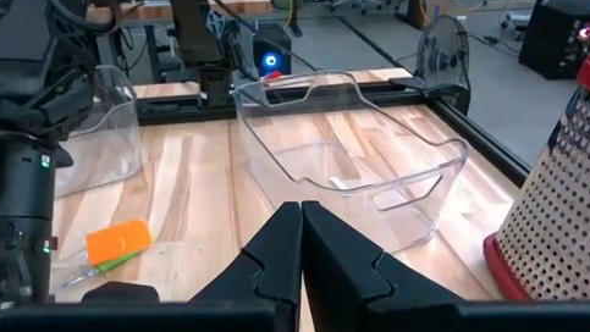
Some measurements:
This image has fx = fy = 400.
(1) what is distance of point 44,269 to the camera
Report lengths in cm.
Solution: 24.0 cm
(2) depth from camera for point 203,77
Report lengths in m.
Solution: 0.628 m
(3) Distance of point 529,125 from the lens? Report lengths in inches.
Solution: 96.6 in
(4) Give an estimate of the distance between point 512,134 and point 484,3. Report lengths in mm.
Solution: 2950 mm
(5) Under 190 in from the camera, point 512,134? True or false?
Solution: True
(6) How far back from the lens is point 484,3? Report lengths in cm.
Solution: 459.3 cm
